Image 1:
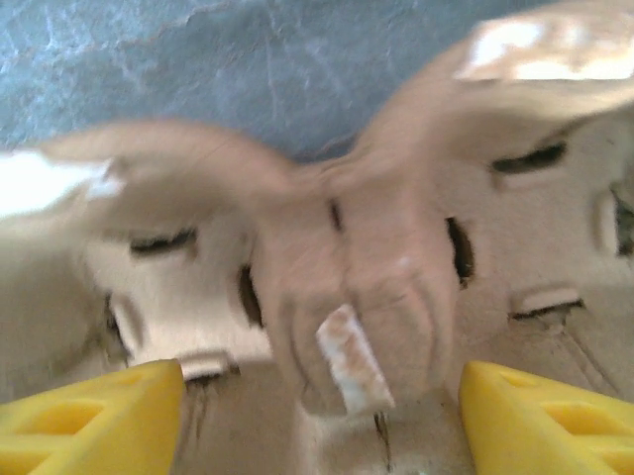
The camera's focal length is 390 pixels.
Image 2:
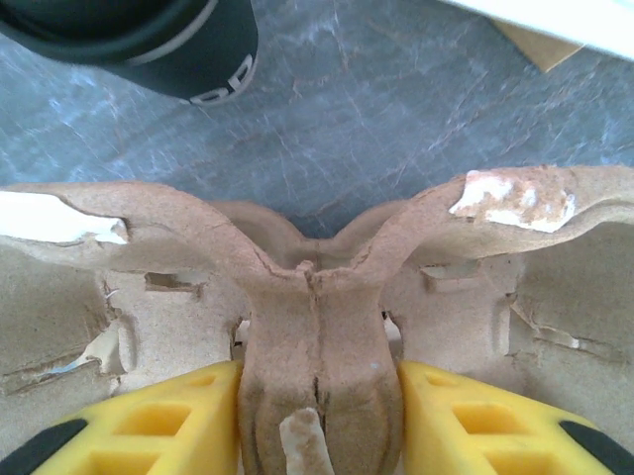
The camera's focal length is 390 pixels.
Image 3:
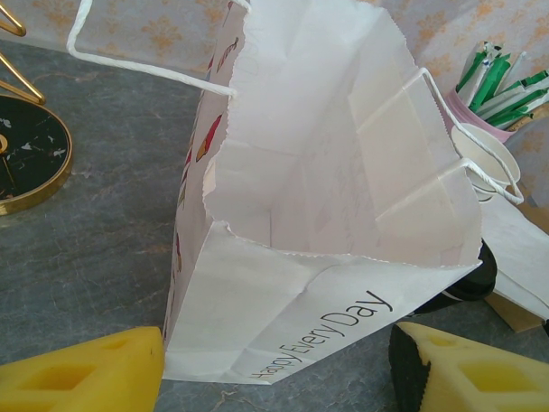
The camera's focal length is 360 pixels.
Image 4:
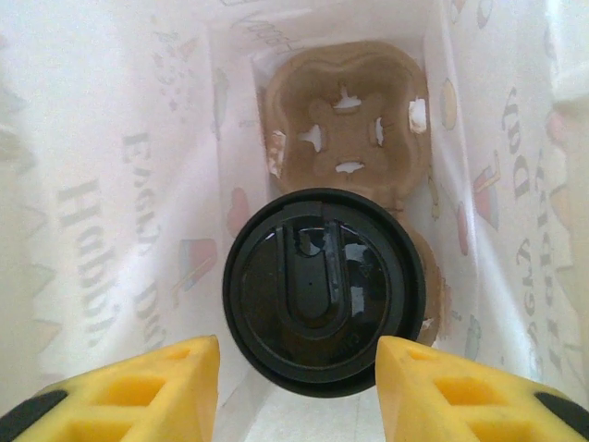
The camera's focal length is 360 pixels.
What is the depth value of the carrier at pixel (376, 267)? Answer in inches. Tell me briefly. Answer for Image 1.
Roughly 3.0in.
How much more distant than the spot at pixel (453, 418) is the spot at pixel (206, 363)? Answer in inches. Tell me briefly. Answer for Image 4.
It's 1.0in farther away.
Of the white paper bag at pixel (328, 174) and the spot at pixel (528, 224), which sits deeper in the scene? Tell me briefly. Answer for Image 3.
I think the spot at pixel (528, 224).
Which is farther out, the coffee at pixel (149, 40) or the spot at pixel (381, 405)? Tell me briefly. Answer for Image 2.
Farther: the coffee at pixel (149, 40)
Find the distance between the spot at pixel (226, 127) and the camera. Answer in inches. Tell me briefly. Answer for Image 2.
I'd say 8.7in.
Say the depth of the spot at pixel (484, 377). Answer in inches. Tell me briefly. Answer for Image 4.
2.7in from the camera.
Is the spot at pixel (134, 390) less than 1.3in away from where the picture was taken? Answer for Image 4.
No.
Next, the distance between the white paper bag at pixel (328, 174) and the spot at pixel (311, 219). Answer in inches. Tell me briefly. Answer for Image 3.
About 1.8in.
